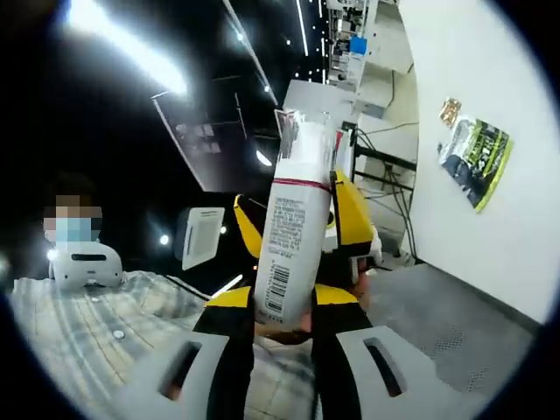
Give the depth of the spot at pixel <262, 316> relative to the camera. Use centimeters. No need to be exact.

Roughly 9 cm from the viewpoint.

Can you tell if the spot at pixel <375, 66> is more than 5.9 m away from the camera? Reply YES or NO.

NO.

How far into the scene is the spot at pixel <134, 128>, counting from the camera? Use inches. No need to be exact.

It's 64 in away.

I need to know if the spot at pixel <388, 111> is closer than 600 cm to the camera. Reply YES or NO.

YES.

